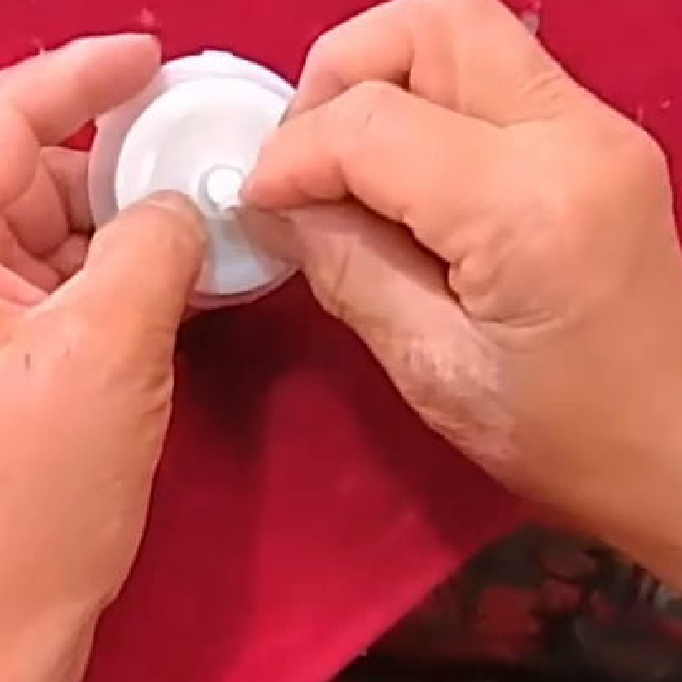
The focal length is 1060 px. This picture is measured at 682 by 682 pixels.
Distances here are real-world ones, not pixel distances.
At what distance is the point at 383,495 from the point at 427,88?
11.6 centimetres

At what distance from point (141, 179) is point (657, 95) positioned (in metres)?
0.150

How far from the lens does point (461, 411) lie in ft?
0.726

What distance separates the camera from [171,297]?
0.215 meters

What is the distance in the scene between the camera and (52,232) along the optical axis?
24.8 cm

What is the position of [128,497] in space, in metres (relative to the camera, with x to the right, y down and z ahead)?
(-0.042, 0.031, 0.207)

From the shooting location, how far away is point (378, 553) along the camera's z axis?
0.284 metres

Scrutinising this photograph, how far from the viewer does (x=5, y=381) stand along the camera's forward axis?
196 mm

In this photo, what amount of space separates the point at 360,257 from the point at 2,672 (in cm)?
11.1

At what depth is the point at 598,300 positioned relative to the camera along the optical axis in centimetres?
20.5

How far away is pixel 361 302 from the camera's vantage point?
22.9 cm

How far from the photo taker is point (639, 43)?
0.301m

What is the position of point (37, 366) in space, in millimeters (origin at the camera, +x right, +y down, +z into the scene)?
(-57, 5, 197)

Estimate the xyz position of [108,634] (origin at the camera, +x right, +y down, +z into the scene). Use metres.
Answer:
(-0.060, 0.076, 0.270)

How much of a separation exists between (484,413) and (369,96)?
6.7 cm

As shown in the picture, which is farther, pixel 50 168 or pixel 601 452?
pixel 50 168

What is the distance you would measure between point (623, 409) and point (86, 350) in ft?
0.347

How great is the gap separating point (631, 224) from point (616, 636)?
0.261 metres

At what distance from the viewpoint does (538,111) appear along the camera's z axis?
0.697 ft
